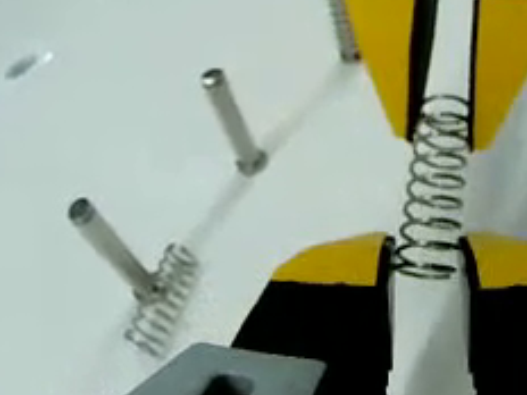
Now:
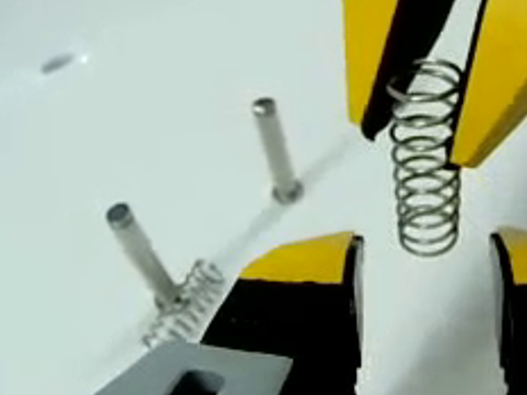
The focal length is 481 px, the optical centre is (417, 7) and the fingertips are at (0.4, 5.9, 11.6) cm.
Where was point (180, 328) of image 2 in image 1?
[161, 318]
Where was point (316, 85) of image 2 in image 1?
[275, 53]
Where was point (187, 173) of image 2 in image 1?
[149, 157]
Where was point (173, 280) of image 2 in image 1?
[147, 269]
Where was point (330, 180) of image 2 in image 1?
[292, 144]
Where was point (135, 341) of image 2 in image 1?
[119, 338]
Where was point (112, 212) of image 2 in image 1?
[73, 208]
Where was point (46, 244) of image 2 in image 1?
[24, 251]
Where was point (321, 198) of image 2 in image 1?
[283, 163]
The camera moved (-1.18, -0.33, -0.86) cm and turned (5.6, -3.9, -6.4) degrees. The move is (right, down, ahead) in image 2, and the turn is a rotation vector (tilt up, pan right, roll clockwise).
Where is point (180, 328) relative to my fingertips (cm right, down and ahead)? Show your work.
In image 1: (161, 318)
Lens distortion: too large to triangulate
Depth: about 15.0 cm
Right of the camera: about -9.9 cm
Down from the camera: about 13.4 cm
From the fingertips = (right, down, depth) - fingertips = (-9.9, 13.4, 15.0) - (0.4, 5.9, 11.6) = (-10.3, 7.5, 3.4) cm
Would closing now pinch that exact spot? no
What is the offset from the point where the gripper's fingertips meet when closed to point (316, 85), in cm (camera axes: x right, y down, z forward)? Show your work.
In image 1: (275, 53)
Lens distortion: too large to triangulate
Depth: about 34.1 cm
Right of the camera: about -7.3 cm
Down from the camera: about 5.6 cm
From the fingertips = (right, down, depth) - fingertips = (-7.3, 5.6, 34.1) - (0.4, 5.9, 11.6) = (-7.7, -0.3, 22.5) cm
Would closing now pinch that exact spot? no
